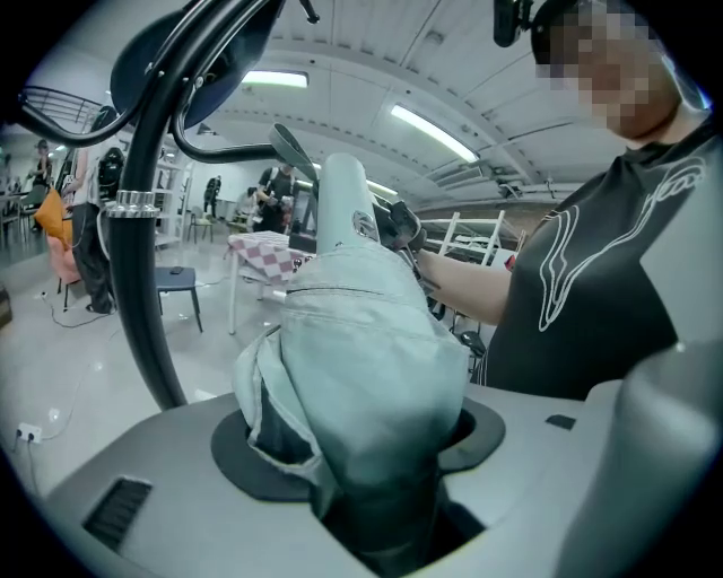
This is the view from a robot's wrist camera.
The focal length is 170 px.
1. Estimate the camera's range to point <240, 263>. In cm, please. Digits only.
99.2
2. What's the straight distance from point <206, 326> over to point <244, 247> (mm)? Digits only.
773
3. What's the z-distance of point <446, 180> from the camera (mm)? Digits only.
2662
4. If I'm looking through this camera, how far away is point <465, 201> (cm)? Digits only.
298.7
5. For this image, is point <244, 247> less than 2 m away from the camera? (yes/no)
yes
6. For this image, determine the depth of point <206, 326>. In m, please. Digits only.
1.075
